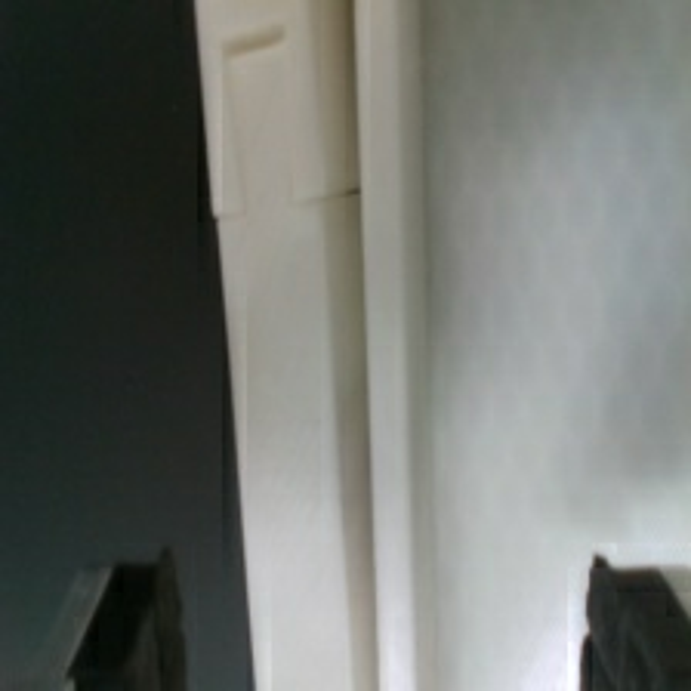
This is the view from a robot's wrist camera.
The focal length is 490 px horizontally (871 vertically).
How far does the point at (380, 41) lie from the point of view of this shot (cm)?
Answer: 8.6 cm
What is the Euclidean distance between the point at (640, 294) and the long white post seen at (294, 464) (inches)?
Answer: 2.7 in
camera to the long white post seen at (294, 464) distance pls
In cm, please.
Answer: 8.8 cm
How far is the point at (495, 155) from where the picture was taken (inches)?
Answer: 3.8 in
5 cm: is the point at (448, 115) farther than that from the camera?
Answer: yes
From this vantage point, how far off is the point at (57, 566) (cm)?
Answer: 14.9 cm
